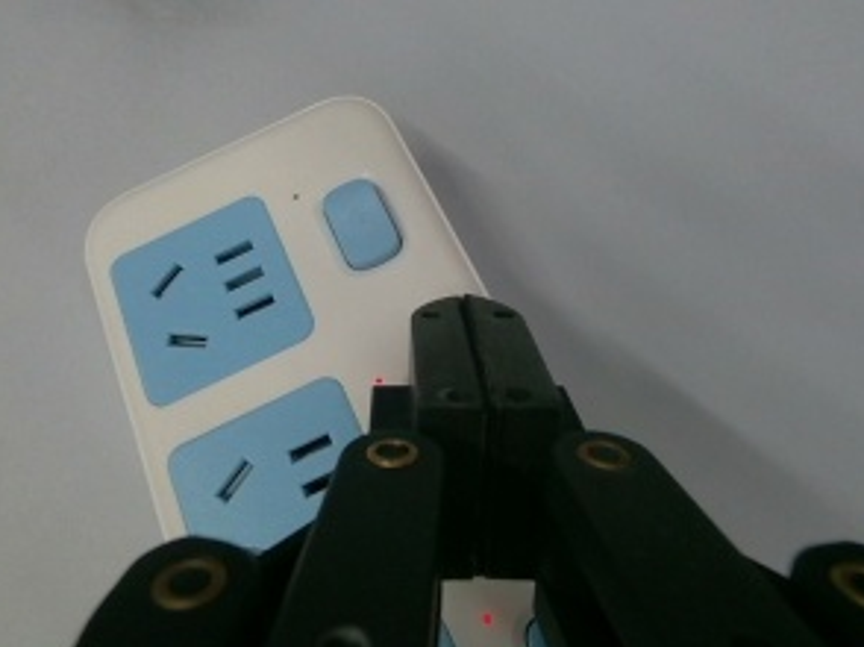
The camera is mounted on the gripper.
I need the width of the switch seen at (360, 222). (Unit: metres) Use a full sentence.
For the switch seen at (360, 222), the width is 0.011 metres.
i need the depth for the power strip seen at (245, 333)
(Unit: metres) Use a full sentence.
The power strip seen at (245, 333) is at a depth of 0.119 metres.
